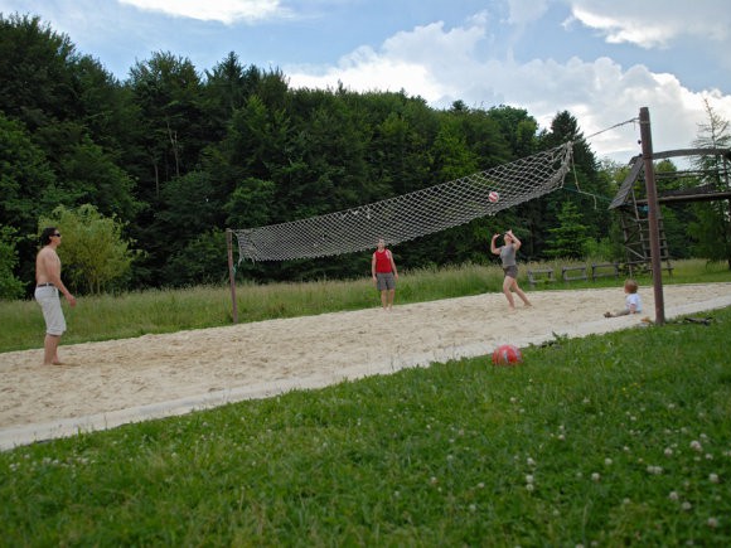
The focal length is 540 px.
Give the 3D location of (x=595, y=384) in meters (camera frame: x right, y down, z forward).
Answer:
(1.64, 0.79, 3.88)

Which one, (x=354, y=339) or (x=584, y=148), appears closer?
(x=354, y=339)

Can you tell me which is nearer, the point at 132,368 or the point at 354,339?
the point at 132,368

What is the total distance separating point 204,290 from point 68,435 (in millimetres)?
12180

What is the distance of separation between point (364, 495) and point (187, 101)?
3711 cm

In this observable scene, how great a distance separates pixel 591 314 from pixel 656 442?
6615 mm

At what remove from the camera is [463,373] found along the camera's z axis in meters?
4.79

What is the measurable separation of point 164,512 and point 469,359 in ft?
11.7

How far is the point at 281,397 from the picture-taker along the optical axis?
4445mm

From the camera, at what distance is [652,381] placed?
3.93 metres

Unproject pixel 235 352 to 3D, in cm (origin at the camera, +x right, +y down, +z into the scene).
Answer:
(-188, 113, 768)

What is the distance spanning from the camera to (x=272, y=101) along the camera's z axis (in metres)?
35.3

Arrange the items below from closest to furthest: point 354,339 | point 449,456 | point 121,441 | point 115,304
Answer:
point 449,456 → point 121,441 → point 354,339 → point 115,304

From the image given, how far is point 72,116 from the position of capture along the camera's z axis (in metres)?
30.2

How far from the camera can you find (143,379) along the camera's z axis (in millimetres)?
6022

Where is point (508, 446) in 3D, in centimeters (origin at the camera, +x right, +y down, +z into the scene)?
(81, 98, 307)

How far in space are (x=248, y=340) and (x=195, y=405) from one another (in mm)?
4165

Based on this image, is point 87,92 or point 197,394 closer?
point 197,394

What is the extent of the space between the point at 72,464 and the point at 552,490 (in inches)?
107

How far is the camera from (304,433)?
11.6 ft

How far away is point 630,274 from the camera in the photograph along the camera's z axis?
1905 centimetres

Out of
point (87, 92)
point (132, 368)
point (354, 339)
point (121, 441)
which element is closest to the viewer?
point (121, 441)

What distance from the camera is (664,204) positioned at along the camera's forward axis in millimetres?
20451
